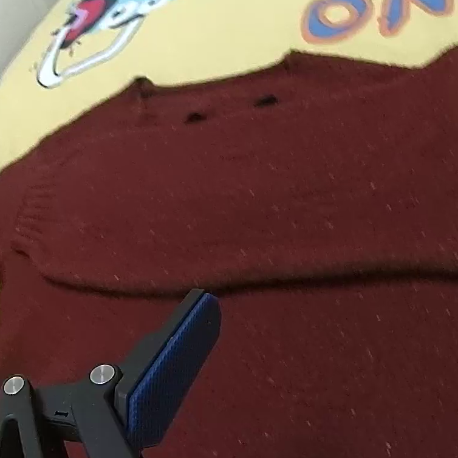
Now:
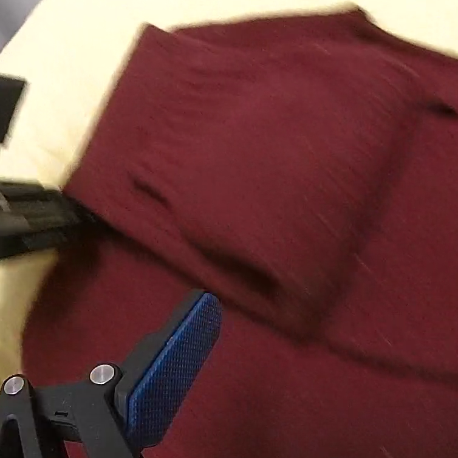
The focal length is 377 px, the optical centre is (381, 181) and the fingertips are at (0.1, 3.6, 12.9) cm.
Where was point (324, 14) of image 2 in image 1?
[121, 92]
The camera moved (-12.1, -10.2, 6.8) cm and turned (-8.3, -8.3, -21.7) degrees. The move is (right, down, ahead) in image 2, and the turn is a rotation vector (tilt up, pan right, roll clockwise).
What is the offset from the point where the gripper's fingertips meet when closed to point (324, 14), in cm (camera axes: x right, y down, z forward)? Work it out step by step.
Match in image 1: (121, 92)
Lens distortion: too large to triangulate
Depth by eye ≈ 26.2 cm
Right of the camera ≈ -4.3 cm
Down from the camera ≈ -12.6 cm
From the fingertips = (right, down, depth) − fingertips = (-4.3, -12.6, 26.2) − (0.1, 3.6, 12.9) = (-4.4, -16.2, 13.3) cm
Between the fingers? no
